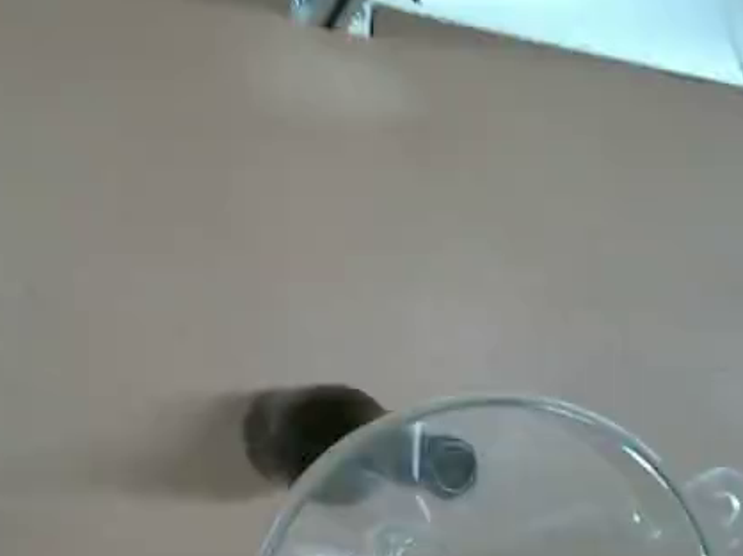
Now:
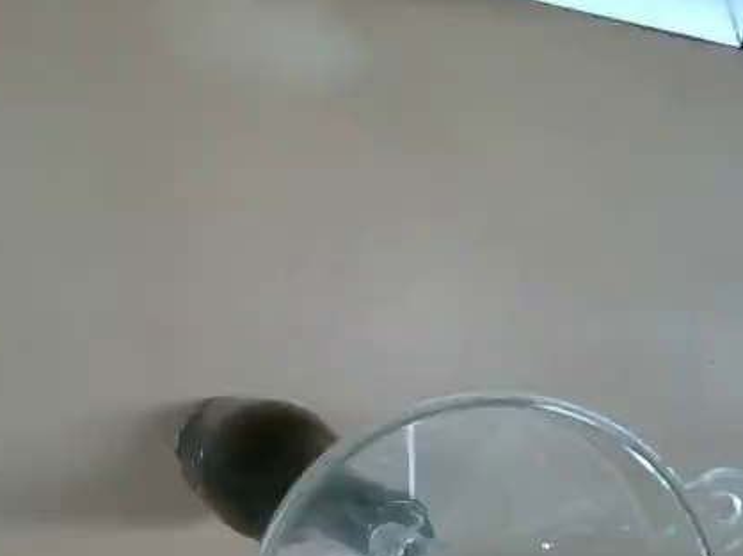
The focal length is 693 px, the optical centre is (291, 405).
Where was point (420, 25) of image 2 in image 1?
[459, 70]
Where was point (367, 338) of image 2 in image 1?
[409, 342]
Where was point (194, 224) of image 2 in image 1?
[261, 240]
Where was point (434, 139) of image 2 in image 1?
[470, 168]
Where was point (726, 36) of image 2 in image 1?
[734, 77]
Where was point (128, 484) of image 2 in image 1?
[200, 463]
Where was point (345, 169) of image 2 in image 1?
[392, 194]
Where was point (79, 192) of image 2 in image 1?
[165, 211]
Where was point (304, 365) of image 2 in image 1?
[354, 364]
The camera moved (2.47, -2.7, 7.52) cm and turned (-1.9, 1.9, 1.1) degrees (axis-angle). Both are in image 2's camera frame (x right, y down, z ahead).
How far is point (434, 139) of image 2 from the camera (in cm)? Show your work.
Same point in image 1: (470, 168)
Lens distortion: small
Corrected for the turn = (470, 168) rotated by (1.9, -1.9, -1.1) degrees = (443, 141)
Shift in x = 443 - 434 = 9 px, too small to triangulate
Depth ≈ 57.3 cm
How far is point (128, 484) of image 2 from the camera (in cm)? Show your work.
Same point in image 1: (200, 463)
Lens distortion: small
Corrected for the turn = (200, 463) rotated by (1.9, -1.9, -1.1) degrees = (178, 442)
Shift in x = 178 - 128 = 50 px
Pixels from centre = 178 - 291 = -113 px
Depth = (focal length · move right - pixels from centre · move ahead) / shift = (693 · 2.47 - (-113) · 7.52) / 50 = (1711.71 - (-849.76)) / 50 = 2561.47 / 50 = 51.2 cm
